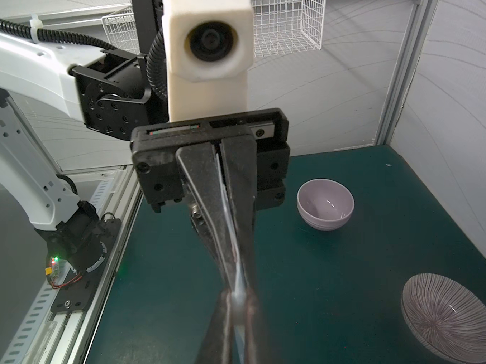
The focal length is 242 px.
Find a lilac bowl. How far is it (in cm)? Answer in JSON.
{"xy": [324, 204], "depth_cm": 57.6}
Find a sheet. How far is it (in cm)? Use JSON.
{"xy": [229, 225], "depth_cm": 10.9}
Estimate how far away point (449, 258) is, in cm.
47.7
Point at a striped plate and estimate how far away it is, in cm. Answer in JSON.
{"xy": [448, 317], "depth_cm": 37.9}
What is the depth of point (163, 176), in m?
0.142
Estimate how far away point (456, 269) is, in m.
0.460
